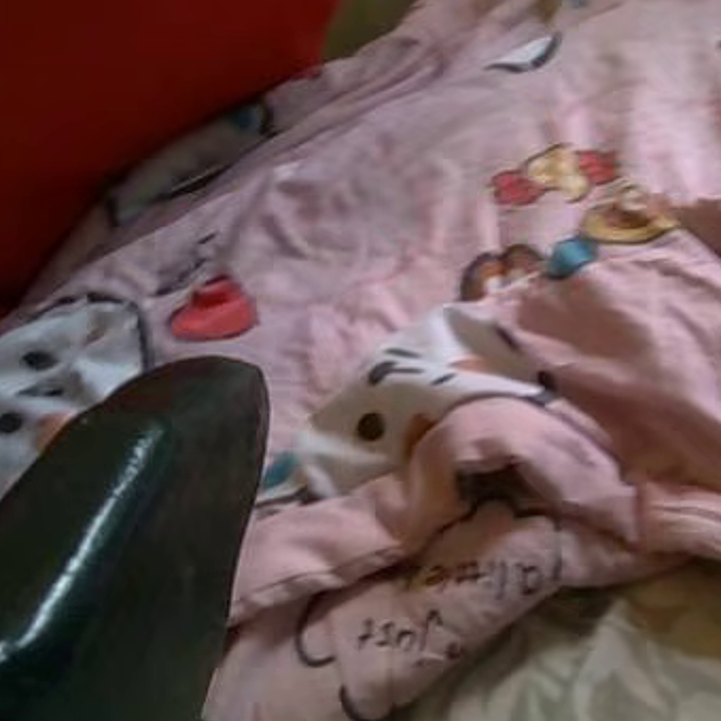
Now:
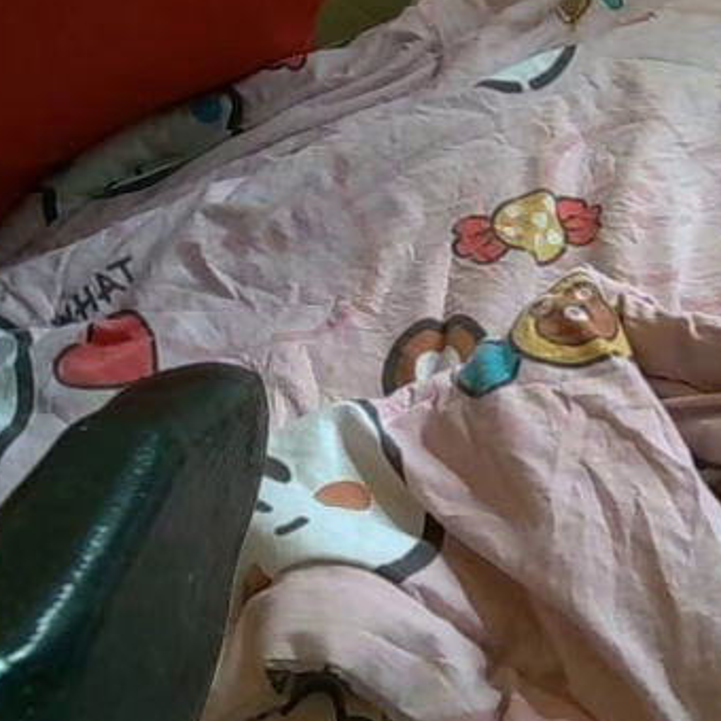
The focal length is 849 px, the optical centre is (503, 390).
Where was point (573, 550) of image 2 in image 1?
[677, 362]
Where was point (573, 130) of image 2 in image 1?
[573, 99]
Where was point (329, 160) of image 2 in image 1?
[375, 137]
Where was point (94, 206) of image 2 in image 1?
[154, 210]
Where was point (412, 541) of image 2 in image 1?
[538, 388]
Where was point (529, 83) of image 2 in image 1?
[531, 63]
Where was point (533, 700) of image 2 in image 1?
[662, 485]
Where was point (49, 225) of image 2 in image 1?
[114, 231]
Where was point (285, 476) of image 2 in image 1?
[416, 356]
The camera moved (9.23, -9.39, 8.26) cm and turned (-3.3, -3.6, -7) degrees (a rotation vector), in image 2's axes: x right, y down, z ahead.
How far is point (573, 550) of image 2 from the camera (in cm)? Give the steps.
Match in image 1: (677, 362)
Lens distortion: small
Without the rotation = (677, 362) rotated by (3.3, 3.6, 7) degrees = (739, 337)
Parallax in y = 337 − 550 = -213 px
Pixels from centre = 337 − 390 = -53 px
Depth = (focal length × move down − pixels from centre × move ahead) ÷ parallax = (849 × (-9.39) − (-53) × 8.26) ÷ (-213) = (-7972.11 − (-437.78)) ÷ (-213) = -7534.33 ÷ (-213) = 35.4 cm
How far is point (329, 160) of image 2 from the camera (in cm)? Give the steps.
Match in image 1: (375, 137)
Lens distortion: small
Without the rotation = (375, 137) rotated by (3.3, 3.6, 7) degrees = (462, 74)
Parallax in x = 462 − 329 = 133 px
Pixels from centre = 462 − 503 = -41 px
Depth = (focal length × move right − pixels from centre × move ahead) ÷ parallax = (849 × 9.23 − (-41) × 8.26) ÷ 133 = (7836.27 − (-338.66)) ÷ 133 = 8174.93 ÷ 133 = 61.5 cm
